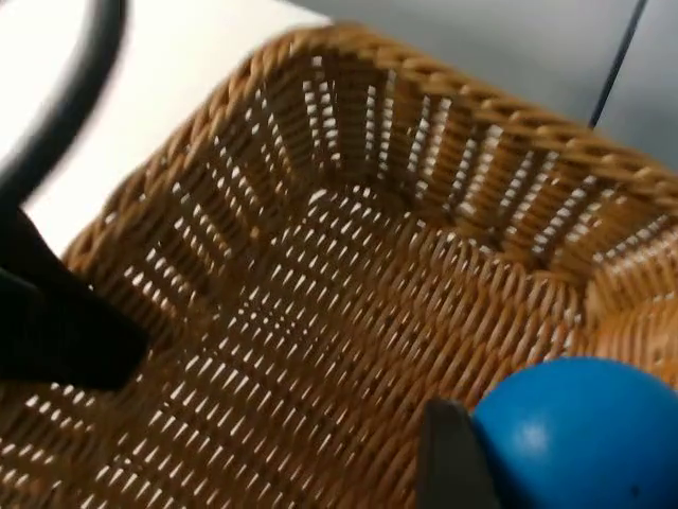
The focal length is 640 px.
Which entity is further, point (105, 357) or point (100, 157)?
point (100, 157)

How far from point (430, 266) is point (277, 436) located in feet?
0.409

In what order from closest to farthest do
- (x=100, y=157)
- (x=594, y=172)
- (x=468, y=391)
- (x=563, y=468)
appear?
(x=563, y=468) → (x=594, y=172) → (x=468, y=391) → (x=100, y=157)

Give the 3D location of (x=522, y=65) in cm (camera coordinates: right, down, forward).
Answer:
(14.5, -16.4, 51.2)

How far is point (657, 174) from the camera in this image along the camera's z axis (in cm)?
26.7

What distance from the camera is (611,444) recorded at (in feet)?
0.335

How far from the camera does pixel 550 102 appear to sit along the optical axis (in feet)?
1.725

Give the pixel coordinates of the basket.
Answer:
(319, 276)

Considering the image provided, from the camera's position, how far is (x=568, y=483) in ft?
0.335

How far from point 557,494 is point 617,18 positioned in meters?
0.422

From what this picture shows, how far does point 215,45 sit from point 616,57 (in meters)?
0.291

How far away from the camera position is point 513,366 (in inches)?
13.09

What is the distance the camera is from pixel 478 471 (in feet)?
0.296

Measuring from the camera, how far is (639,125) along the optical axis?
1.634ft

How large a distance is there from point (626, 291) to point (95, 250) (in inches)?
9.50

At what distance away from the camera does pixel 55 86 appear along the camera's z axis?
47.4 cm

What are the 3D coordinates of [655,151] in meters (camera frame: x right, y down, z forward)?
(0.248, -0.095, 0.509)

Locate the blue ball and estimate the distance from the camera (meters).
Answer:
(583, 435), 0.104 meters

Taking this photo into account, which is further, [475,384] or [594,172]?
[475,384]
